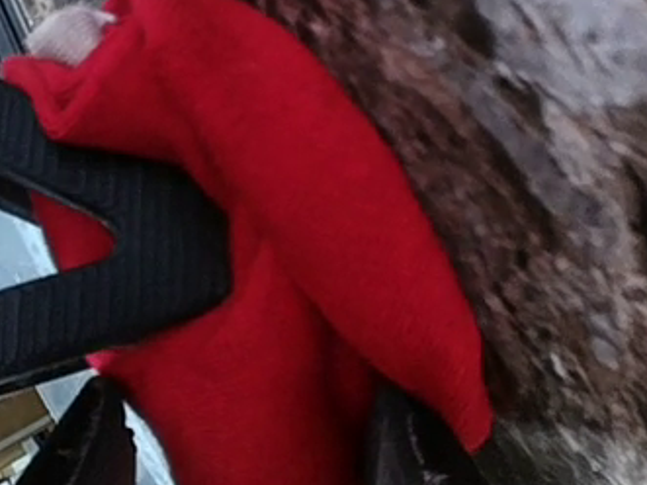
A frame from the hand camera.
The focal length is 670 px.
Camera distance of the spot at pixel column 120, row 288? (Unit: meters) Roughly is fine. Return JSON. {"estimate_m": 0.08}
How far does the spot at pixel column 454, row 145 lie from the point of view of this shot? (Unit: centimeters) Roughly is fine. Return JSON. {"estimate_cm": 7}
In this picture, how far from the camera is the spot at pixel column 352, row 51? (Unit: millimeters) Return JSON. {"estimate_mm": 69}
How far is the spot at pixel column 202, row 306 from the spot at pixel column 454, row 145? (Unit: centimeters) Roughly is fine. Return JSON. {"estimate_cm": 4}
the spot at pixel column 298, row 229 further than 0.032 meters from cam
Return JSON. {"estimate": true}
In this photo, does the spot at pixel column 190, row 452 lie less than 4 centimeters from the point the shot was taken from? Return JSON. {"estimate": false}
